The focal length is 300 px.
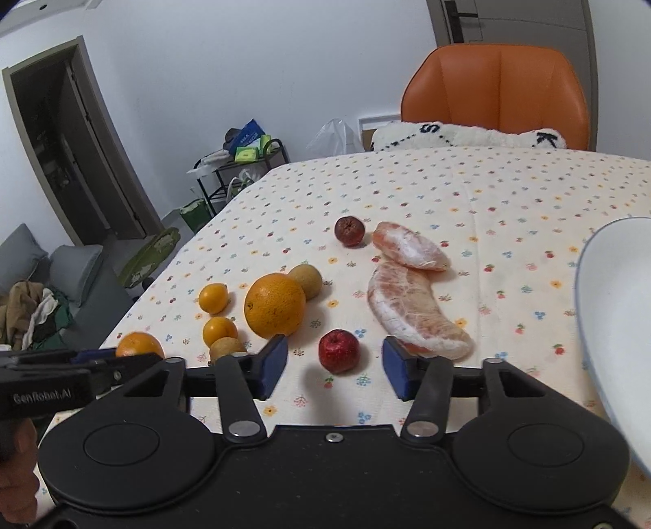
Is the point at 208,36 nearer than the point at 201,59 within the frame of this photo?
Yes

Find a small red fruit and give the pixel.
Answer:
(339, 351)

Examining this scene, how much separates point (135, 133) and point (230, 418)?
2.856 metres

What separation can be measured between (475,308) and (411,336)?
55mm

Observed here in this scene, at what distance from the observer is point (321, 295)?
0.226 meters

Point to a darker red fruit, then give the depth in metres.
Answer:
(349, 231), 0.253 metres

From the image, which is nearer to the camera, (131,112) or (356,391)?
(356,391)

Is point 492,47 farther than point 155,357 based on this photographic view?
Yes

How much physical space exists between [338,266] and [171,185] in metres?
2.623

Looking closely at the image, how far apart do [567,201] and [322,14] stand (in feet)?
5.280

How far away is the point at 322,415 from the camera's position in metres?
0.152

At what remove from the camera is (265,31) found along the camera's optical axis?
1301 mm

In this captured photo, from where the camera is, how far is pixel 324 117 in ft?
5.261

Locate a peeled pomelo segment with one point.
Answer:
(415, 311)

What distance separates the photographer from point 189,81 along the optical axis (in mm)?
1621

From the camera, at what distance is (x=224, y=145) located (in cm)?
180.0

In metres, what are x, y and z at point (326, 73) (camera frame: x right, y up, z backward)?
(-0.041, 1.068, -1.417)

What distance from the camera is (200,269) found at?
0.987 feet

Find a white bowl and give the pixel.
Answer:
[610,326]

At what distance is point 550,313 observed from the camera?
0.514 feet

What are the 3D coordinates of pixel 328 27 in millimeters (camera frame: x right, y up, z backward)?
(-28, 1272, -1223)
